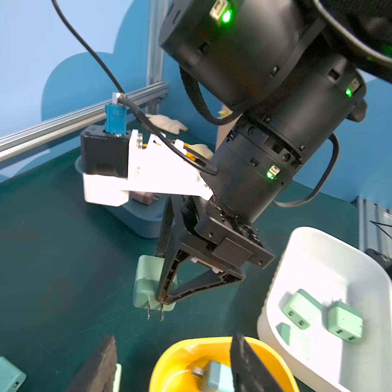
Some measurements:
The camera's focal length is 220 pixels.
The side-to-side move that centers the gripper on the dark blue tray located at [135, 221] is 7 centimeters to the left.
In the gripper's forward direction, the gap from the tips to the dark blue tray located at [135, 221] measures 28 centimeters.
